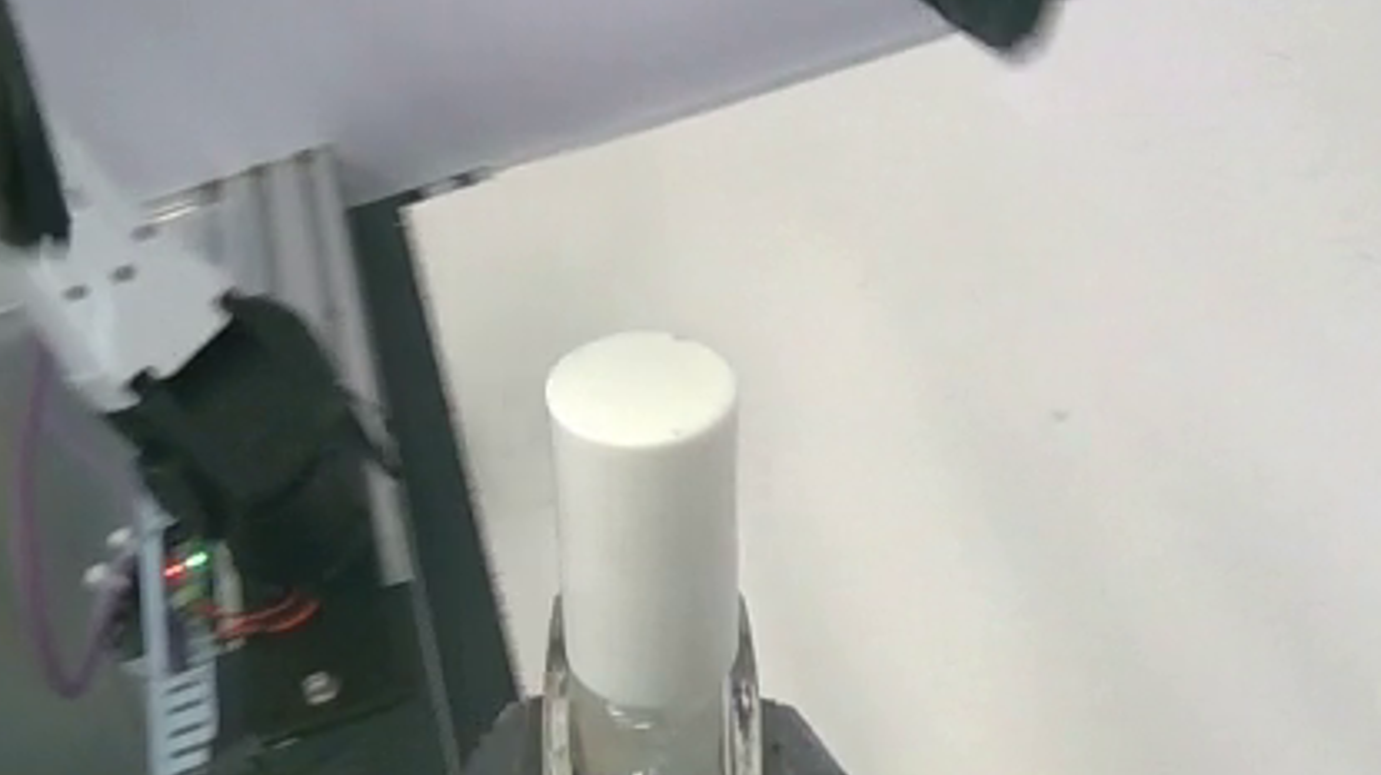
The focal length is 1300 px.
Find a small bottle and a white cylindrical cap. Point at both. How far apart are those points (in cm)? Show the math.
Small bottle: pixel (653, 706), depth ≈ 11.9 cm
White cylindrical cap: pixel (640, 400), depth ≈ 10.4 cm
Gap in the image plane ≈ 2.6 cm
Depth gap = 11.9 - 10.4 = 1.5 cm
Distance = √(gap in the image plane² + depth gap²) = √(2.6² + 1.5²) = 3.0 cm
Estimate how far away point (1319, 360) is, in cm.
59.6
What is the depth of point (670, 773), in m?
0.121
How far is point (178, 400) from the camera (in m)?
0.486
